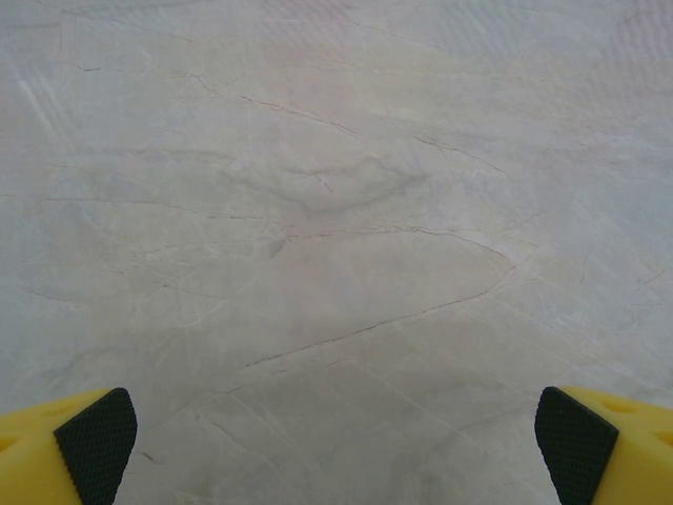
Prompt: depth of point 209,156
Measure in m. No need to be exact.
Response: 0.21 metres.

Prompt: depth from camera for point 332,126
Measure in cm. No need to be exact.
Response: 22 centimetres.

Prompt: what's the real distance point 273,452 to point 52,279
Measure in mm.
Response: 112 millimetres.

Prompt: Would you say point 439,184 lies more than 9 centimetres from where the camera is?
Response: Yes.

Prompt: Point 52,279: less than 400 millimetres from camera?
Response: Yes.

